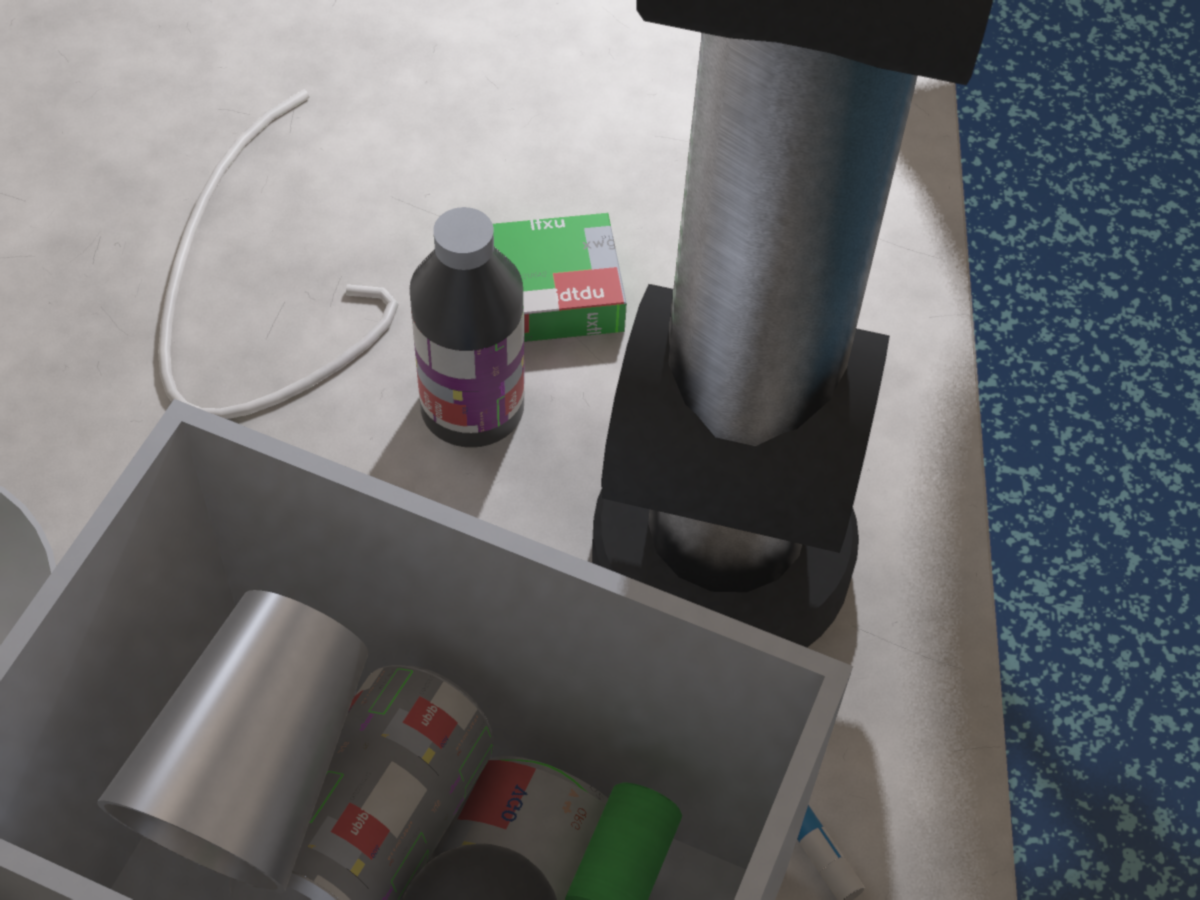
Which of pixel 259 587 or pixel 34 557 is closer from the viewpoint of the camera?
pixel 259 587

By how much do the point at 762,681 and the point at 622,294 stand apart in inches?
14.64

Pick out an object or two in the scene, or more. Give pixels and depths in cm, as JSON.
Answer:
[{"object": "bottle", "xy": [468, 333], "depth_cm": 91.3}]

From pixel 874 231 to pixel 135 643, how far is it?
0.361 m

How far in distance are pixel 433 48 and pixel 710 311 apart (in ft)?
1.644

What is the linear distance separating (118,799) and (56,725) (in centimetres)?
8.5

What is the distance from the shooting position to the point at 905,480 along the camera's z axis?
0.997 m

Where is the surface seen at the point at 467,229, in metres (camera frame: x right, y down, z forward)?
(-0.066, -0.110, 0.891)

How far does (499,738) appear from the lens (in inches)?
34.07

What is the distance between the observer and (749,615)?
35.72 inches

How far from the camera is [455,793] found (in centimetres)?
77.0

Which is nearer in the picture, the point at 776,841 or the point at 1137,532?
the point at 776,841

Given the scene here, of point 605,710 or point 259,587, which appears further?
point 259,587

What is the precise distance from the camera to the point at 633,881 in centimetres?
75.7

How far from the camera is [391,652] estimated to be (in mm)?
838

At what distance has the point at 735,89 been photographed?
0.645m

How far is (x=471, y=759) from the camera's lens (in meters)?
0.780

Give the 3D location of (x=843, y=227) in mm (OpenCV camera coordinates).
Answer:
(94, -86, 692)
